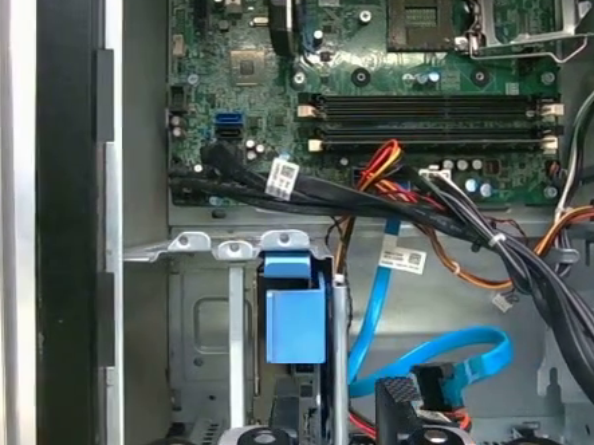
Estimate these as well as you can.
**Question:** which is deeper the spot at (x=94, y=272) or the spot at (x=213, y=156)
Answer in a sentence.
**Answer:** The spot at (x=213, y=156) is more distant.

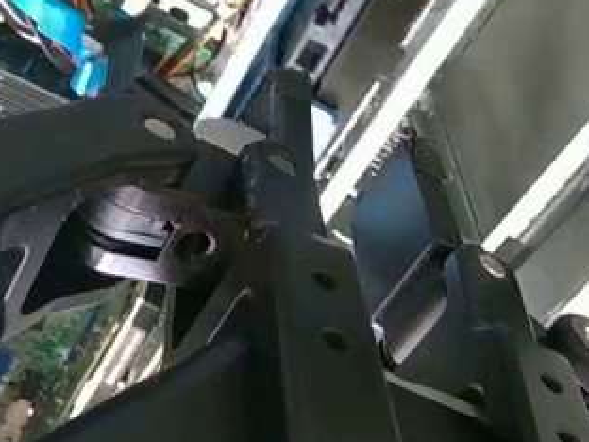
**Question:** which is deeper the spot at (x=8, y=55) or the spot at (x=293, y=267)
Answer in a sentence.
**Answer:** The spot at (x=8, y=55) is more distant.

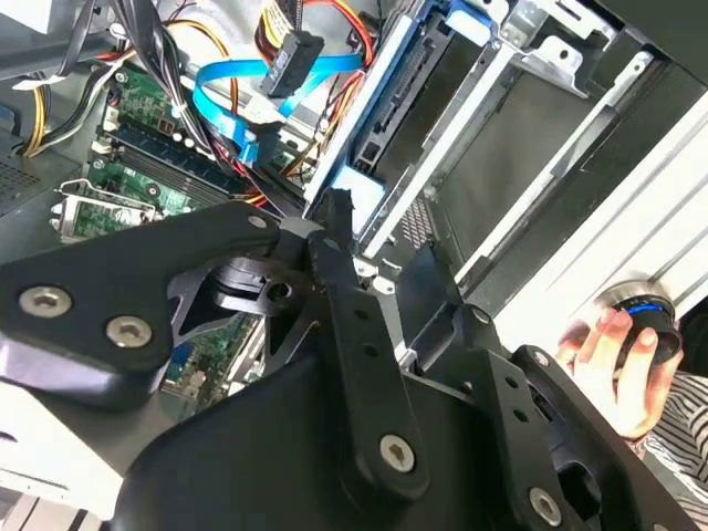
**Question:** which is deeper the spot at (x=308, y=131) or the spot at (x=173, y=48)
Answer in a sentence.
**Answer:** The spot at (x=308, y=131) is more distant.

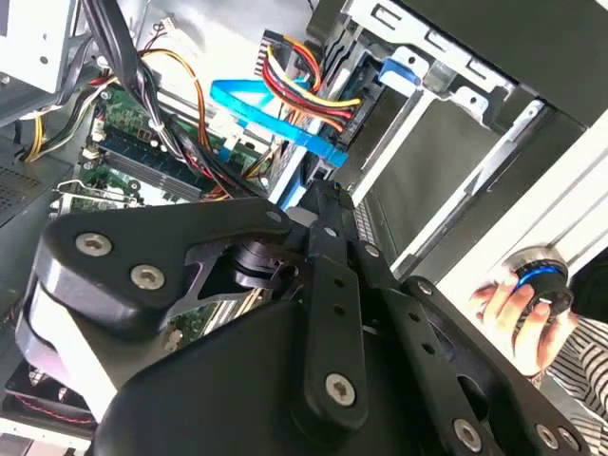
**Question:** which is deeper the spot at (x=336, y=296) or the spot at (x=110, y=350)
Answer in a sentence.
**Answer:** The spot at (x=336, y=296) is more distant.

